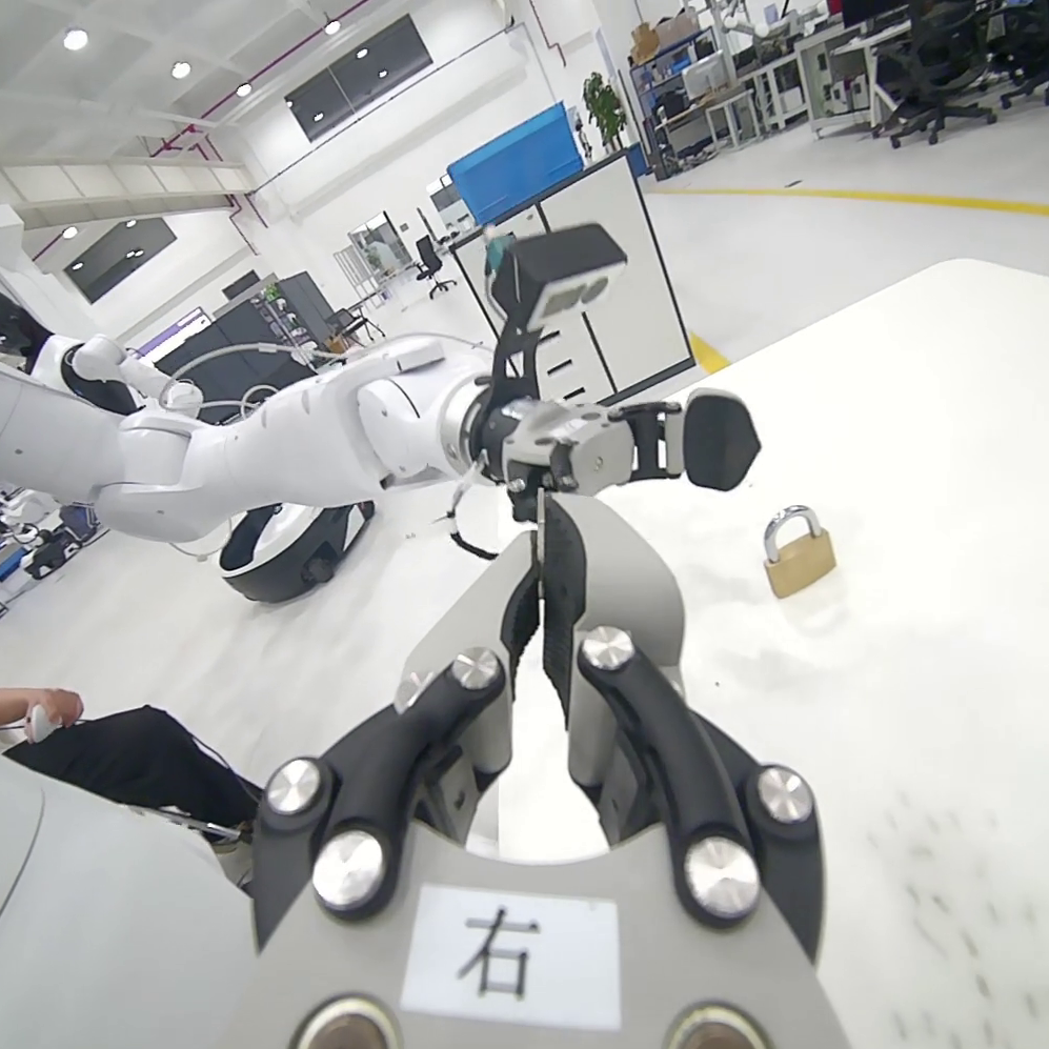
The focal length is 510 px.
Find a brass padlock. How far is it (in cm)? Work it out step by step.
Position in the image: (804, 561)
Opposite edges: (765, 563), (827, 532)
Span in the image = sqrt((827 - 765)**2 + (563 - 532)**2) = 69 px
True span ~ 4.2 cm
Depth = focal length * true span / span in the image = 510 * 4.2 / 69 = 31.0 cm
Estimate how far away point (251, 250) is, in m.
5.868
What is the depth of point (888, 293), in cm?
54.3
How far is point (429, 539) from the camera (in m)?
2.233
